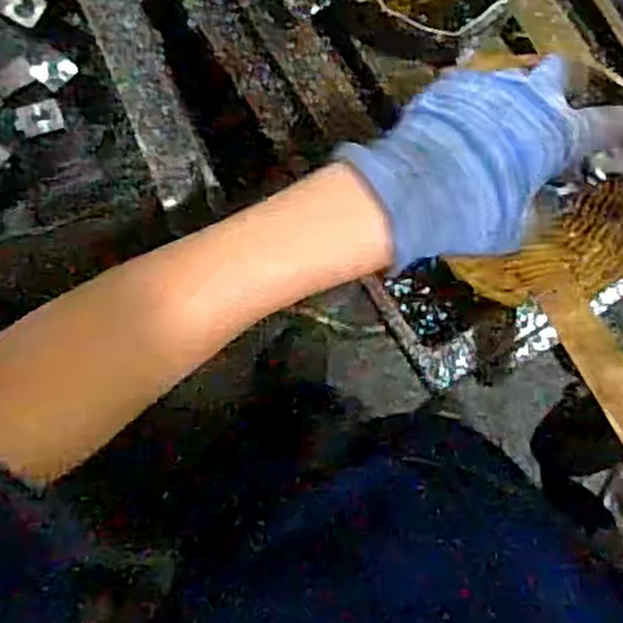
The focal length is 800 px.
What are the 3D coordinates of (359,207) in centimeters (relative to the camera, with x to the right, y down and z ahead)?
(2.1, -4.5, 33.4)

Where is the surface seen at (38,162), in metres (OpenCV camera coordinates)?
(-0.215, -0.122, 0.652)

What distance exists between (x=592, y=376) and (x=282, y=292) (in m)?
0.17

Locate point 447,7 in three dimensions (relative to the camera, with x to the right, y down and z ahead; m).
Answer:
(0.088, -0.197, 0.494)

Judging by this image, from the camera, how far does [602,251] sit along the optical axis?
0.45m

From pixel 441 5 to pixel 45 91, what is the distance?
1.084 feet

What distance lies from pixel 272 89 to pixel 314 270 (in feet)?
0.72

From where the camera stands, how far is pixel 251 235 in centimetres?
33.5

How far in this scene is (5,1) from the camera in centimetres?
63.7

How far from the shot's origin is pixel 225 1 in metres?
0.50

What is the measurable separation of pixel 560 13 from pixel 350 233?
0.915ft

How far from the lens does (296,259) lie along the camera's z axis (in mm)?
336

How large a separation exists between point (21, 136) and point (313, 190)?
393 mm

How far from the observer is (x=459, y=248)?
0.34m

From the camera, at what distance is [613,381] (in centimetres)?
39.7

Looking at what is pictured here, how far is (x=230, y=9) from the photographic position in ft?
1.66

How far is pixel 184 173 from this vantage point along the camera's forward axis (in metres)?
0.48
